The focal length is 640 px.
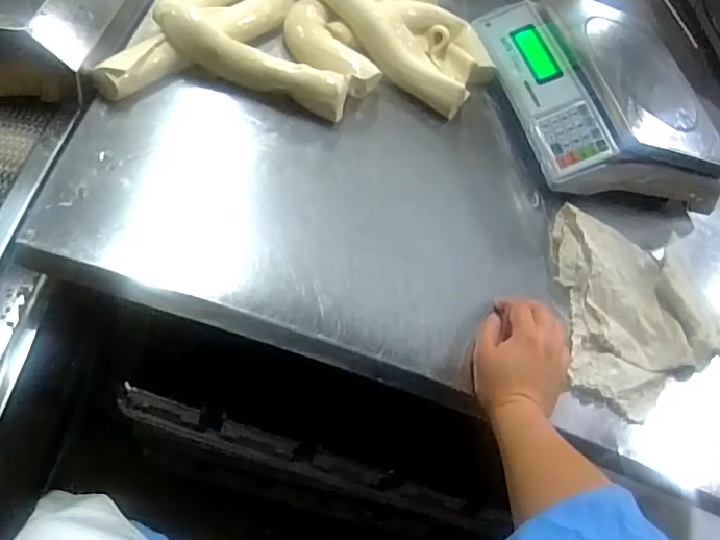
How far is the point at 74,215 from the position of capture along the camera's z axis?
552mm

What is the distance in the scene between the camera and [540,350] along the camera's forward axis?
573 mm

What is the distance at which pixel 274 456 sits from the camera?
68.3cm

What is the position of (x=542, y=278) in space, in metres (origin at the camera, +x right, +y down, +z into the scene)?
(0.207, 0.002, 0.699)

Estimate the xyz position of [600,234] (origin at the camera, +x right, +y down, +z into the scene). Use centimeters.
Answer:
(28.9, -5.1, 72.0)

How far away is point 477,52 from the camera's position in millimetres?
820

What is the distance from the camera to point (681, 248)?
75.1 cm

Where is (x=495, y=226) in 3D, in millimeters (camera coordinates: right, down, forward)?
(157, -51, 717)

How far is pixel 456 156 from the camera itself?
29.84 inches

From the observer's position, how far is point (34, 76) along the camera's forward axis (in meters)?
0.585

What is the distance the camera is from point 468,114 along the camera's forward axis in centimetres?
80.3

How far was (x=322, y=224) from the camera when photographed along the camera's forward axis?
0.632 m
